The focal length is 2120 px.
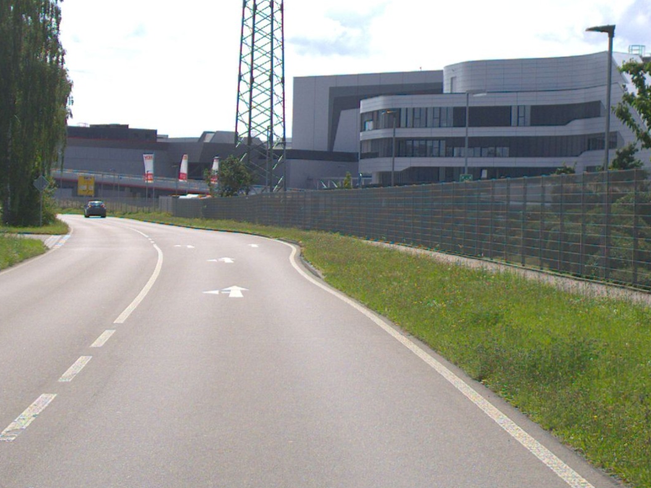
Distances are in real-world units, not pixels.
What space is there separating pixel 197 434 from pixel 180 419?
38.8 inches

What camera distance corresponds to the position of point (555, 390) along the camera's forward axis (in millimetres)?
16086

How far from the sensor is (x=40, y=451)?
13085mm

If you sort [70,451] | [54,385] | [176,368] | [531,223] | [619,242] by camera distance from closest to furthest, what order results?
[70,451], [54,385], [176,368], [619,242], [531,223]

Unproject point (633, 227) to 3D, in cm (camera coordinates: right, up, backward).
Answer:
(571, 30, -3939)

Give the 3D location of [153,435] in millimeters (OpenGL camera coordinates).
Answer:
(-1129, -1242, -13883)

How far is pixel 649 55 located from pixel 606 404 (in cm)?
2418

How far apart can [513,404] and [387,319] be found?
11455 mm

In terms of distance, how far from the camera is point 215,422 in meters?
14.9

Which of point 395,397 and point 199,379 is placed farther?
point 199,379

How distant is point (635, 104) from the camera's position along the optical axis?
37795mm

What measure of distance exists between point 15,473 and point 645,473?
11.7 ft

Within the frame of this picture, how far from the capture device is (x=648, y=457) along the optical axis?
483 inches

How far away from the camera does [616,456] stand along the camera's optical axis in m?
12.6

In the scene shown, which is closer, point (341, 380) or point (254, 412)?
point (254, 412)

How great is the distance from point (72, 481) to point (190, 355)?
9.45 metres

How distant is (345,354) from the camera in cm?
2116

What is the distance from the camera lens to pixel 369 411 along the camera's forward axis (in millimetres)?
15621

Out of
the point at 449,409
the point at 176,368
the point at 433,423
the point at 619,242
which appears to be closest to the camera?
the point at 433,423

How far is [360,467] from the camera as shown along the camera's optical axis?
40.9 feet

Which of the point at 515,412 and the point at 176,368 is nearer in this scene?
the point at 515,412

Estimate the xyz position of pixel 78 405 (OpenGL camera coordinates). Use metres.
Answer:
(-1.86, -1.21, -15.94)

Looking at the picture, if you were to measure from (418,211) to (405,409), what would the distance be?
199ft
